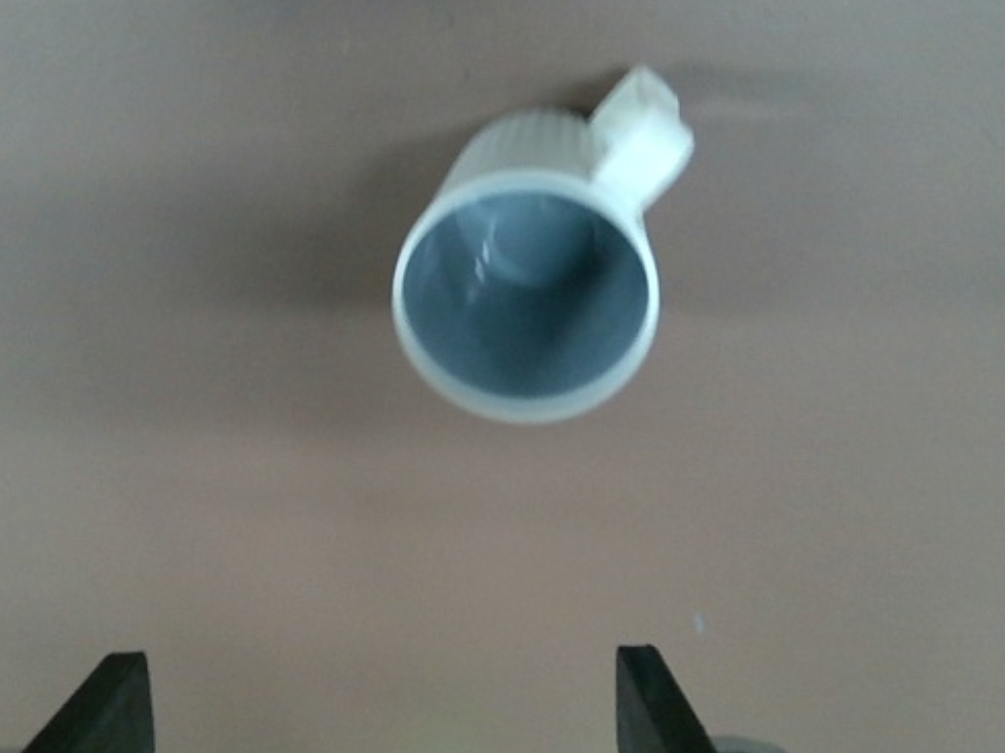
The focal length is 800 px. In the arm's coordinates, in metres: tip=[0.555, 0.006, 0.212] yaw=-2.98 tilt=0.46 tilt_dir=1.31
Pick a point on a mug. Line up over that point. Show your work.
Mug: at (531, 287)
Going straight down, the gripper lands at: (504, 265)
Offset right in the image ≈ 0.012 m
Offset up in the image ≈ -0.008 m
Image right, in the arm's axes = (cos(yaw), sin(yaw)) = (cos(-2.98), sin(-2.98)) = (-0.987, -0.161)
Image up, in the arm's axes = (-sin(yaw), cos(yaw)) = (0.161, -0.987)
Move = offset right * image right + offset up * image up = 0.012 * (-0.987, -0.161) + (-0.008) * (0.161, -0.987) = (-0.013, 0.006) m
Goal = tip + move = (0.555, 0.006) + (-0.013, 0.006) = (0.542, 0.012) m
Distance to move = sqrt((-0.013)^2 + 0.006^2) = 0.014 m
Already lined up (within 0.02 m)? 0.014 < 0.02, so yes
